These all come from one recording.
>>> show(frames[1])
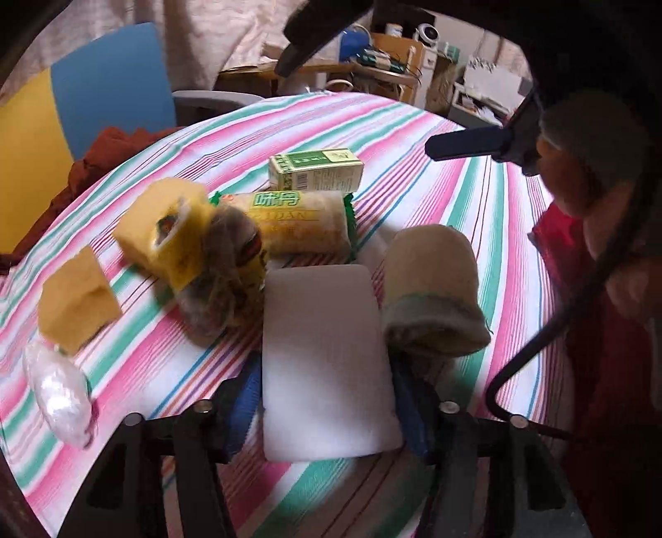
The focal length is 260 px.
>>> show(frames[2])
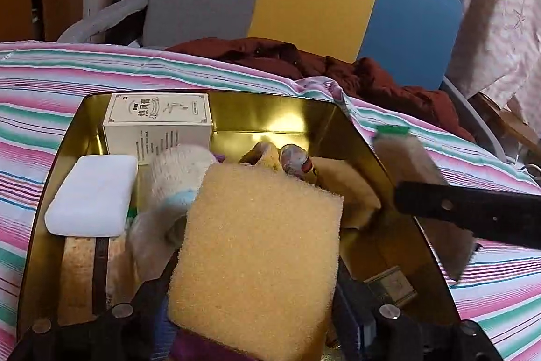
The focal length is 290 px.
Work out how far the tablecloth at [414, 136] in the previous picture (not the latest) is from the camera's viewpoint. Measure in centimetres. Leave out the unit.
32
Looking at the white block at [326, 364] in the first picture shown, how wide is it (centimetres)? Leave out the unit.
6
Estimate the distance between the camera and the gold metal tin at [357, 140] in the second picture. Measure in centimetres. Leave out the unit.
28
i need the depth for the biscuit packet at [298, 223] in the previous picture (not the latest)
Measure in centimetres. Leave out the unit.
16
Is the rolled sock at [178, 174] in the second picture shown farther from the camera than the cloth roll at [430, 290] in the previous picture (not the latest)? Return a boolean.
True
